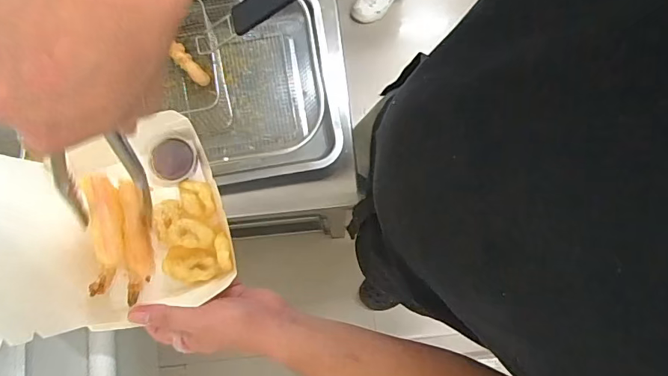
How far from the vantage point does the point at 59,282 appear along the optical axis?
393mm

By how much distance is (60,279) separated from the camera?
39.5cm

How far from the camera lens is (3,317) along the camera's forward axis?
0.330 metres

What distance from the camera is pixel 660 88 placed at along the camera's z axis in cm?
32.2

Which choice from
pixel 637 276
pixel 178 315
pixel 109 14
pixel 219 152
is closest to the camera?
pixel 109 14

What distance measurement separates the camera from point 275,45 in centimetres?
68.9

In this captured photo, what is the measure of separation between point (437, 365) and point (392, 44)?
1232mm

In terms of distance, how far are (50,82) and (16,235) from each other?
23.1 cm

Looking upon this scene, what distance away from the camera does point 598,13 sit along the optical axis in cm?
31.8

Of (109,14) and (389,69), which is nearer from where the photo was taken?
(109,14)

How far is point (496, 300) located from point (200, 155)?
0.316 meters

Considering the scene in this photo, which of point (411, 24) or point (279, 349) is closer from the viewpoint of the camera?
point (279, 349)

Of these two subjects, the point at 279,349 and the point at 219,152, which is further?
the point at 219,152

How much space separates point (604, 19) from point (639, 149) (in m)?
0.102

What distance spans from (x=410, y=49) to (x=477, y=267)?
1.186 m

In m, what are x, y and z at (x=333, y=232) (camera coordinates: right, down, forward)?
(-0.002, 0.132, 1.307)

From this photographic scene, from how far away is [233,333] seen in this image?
1.290ft

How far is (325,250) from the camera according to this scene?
1390 mm

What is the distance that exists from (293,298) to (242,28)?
0.920m

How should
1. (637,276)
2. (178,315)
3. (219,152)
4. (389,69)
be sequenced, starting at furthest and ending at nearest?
(389,69)
(219,152)
(178,315)
(637,276)

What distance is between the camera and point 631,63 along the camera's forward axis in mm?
325

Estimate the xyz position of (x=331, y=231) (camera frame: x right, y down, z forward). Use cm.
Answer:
(-0.7, 12.8, 130.7)

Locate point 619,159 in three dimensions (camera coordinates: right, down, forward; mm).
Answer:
(223, -22, 344)
